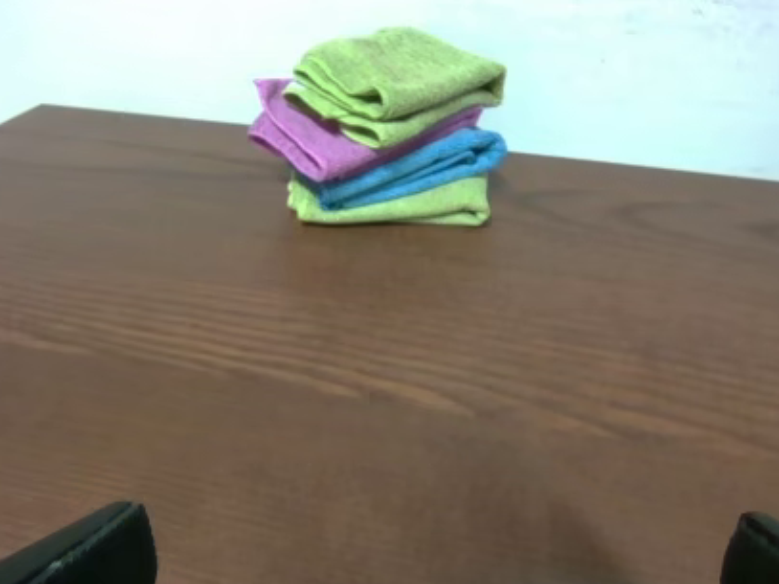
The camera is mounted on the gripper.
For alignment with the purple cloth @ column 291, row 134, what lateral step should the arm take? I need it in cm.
10.2cm left.
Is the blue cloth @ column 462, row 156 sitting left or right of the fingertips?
Right.
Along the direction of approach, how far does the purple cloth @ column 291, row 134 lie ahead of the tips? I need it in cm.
38.2cm.
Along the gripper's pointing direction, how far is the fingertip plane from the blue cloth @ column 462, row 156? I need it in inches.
16.4in.
